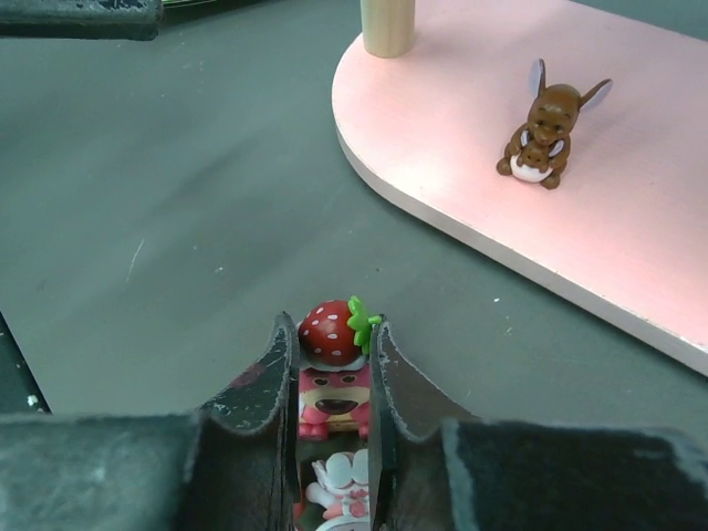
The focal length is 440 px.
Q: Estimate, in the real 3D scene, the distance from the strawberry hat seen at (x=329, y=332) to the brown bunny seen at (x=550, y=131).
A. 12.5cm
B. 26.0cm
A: A
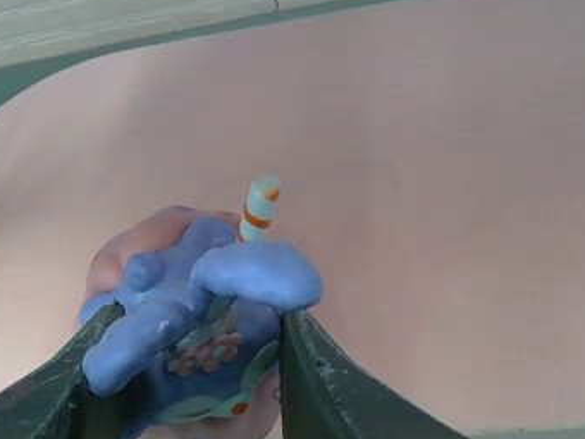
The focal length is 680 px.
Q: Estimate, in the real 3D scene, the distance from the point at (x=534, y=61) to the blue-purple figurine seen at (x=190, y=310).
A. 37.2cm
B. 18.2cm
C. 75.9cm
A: B
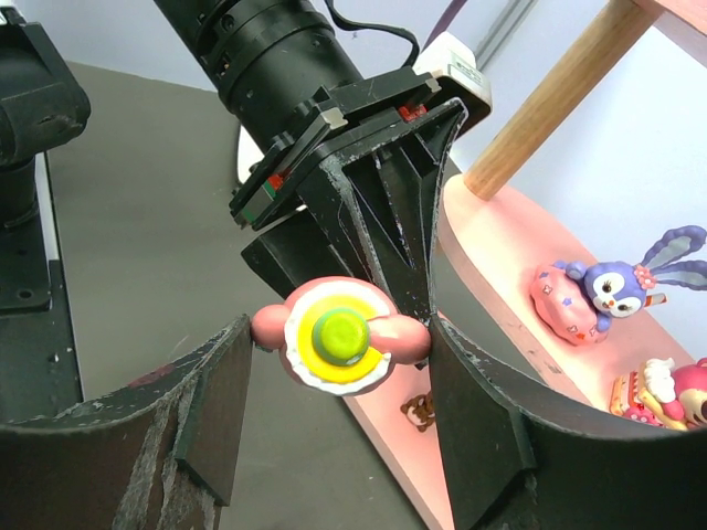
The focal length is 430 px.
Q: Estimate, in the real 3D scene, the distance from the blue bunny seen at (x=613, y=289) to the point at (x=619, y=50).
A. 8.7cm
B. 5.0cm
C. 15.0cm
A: C
